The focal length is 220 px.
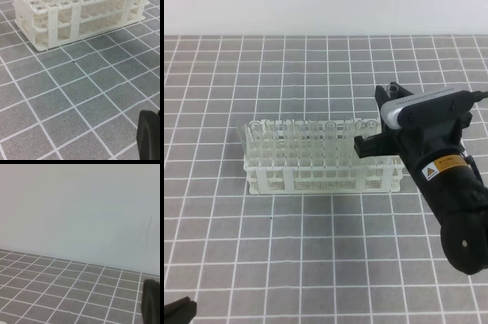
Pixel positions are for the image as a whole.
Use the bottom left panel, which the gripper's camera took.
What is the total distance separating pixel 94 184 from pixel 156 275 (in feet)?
0.89

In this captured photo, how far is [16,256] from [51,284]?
19.0 centimetres

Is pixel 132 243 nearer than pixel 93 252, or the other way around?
pixel 132 243

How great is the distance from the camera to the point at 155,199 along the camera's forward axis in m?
0.48

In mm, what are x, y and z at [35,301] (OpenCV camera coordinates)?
(-89, 114, 435)

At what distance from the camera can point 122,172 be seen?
481 mm

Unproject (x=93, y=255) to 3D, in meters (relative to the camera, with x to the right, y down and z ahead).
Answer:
(0.036, 0.033, 0.588)

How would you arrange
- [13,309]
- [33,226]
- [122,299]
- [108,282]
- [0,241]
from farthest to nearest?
[0,241] > [33,226] > [108,282] > [122,299] > [13,309]

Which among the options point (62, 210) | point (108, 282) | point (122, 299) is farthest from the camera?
point (62, 210)

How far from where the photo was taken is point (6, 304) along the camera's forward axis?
1.391 feet

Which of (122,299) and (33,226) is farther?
(33,226)

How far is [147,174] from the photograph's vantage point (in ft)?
1.53

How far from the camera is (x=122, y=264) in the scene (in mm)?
568

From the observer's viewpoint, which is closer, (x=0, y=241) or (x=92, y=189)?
(x=92, y=189)

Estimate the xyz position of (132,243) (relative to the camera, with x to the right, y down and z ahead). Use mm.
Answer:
(131, -1, 537)

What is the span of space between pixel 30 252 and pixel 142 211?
0.34 metres

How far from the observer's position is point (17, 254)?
2.126ft

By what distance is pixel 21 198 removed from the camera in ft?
1.95

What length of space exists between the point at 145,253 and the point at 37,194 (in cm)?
31.5

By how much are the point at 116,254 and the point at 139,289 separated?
11.8 centimetres

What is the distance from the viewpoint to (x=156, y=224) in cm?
50.0

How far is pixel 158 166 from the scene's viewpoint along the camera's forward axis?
45.4 cm

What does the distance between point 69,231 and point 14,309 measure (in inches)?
9.96
